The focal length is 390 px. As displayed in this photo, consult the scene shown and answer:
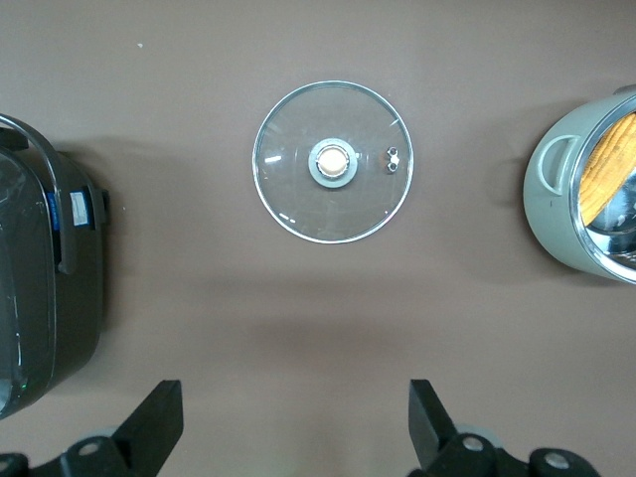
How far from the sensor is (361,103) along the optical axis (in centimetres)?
56.4

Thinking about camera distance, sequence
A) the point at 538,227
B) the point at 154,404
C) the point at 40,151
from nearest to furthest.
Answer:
the point at 154,404 < the point at 40,151 < the point at 538,227

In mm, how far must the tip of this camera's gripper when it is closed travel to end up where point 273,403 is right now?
516

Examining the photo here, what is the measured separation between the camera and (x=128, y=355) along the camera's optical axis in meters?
0.632

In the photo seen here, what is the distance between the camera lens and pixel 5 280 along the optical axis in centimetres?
43.3

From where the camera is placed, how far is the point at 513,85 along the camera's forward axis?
21.76 inches

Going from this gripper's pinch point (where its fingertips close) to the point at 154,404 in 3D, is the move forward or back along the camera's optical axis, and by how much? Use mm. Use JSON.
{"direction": "back", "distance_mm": 35}

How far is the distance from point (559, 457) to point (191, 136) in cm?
58.8

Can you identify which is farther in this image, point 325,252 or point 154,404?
point 325,252

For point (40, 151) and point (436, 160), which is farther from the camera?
point (436, 160)

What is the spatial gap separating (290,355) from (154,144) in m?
0.391

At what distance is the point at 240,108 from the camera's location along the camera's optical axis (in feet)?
1.874

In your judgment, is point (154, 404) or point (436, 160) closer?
point (154, 404)

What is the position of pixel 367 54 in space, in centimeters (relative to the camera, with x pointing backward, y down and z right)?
(-55.4, -27.3, 6.7)

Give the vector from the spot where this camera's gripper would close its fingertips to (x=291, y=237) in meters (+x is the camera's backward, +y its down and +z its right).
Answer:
(-0.431, -0.071, -0.035)

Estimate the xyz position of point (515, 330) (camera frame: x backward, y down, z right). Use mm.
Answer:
(-602, 138, 305)

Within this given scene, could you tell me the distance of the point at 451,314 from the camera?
60.2cm

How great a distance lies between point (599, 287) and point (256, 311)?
0.534 m

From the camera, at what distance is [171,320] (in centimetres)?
62.1

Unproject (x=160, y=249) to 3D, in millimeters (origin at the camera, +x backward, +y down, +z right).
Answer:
(-606, 11, -254)

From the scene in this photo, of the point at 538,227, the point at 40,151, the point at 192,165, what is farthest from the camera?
the point at 192,165

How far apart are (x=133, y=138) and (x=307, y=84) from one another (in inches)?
10.88

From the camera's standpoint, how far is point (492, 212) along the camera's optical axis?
1.901 feet

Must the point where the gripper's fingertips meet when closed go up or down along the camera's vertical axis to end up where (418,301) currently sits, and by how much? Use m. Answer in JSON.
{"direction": "down", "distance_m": 0.030}

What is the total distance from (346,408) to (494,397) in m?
0.240

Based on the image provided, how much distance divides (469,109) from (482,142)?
0.051 metres

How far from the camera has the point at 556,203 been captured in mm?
498
